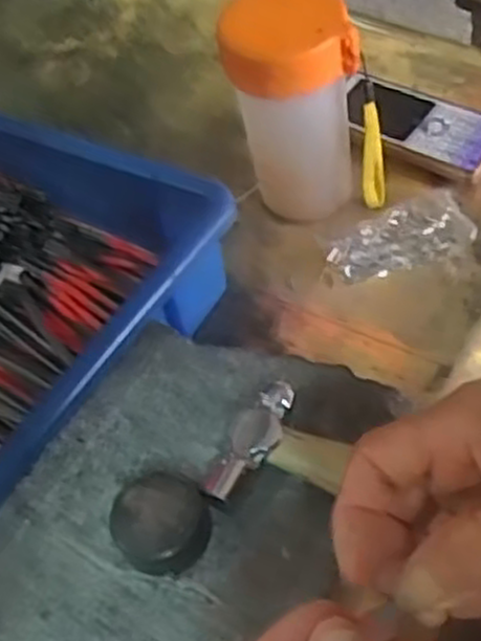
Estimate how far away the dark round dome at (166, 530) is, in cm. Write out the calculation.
Edge pixels: (160, 471), (160, 575)
Physical size ≈ 4.3 cm
Size in the image = 575 - 471 = 104 px
Focal length ≈ 820 px
Depth = focal length * physical size / size in the image = 820 * 4.3 / 104 = 33.9 cm
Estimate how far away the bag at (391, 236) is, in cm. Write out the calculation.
Edge pixels: (326, 266), (475, 224)
Physical size ≈ 9.4 cm
Size in the image = sqrt((475 - 326)^2 + (266 - 224)^2) = 155 px
Depth = focal length * physical size / size in the image = 820 * 9.4 / 155 = 49.7 cm
